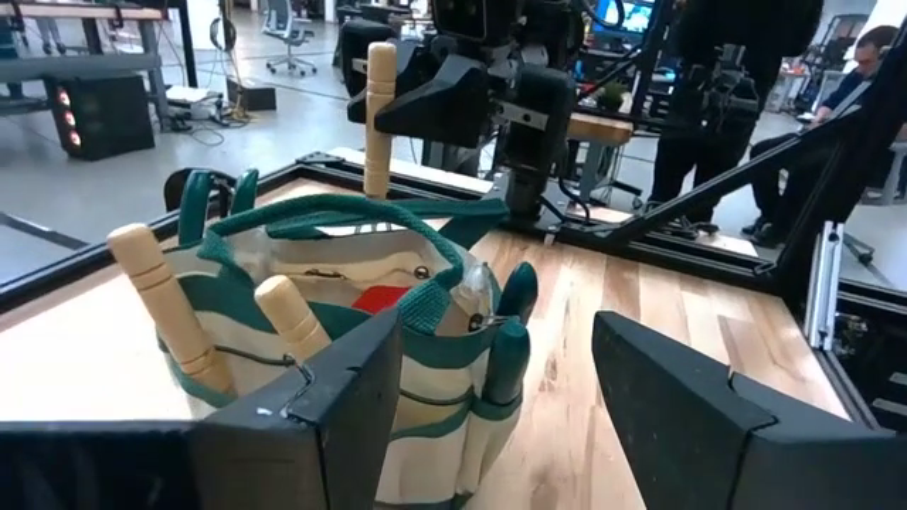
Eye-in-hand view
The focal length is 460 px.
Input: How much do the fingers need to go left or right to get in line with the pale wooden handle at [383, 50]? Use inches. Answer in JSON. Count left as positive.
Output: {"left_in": 2}
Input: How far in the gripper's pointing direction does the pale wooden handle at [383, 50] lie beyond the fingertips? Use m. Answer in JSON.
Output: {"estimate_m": 0.19}
